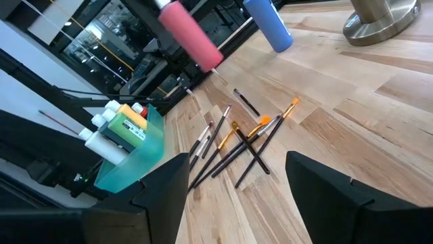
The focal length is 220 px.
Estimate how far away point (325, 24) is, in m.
0.455
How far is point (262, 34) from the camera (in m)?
0.660
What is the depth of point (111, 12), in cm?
336.4
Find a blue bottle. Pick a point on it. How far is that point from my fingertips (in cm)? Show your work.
Where the fingertips would meet: at (242, 159), depth ≈ 10.9 cm
Blue bottle: at (268, 24), depth ≈ 46.8 cm
Forward = object depth − fingertip depth = 46.8 − 10.9 = 35.9 cm
Right of the fingertips ≈ 9.0 cm
Down from the fingertips ≈ -22.6 cm
Total distance = √(forward² + right² + down²) = √(35.9² + 9.0² + (-22.6)²) = 43.4 cm
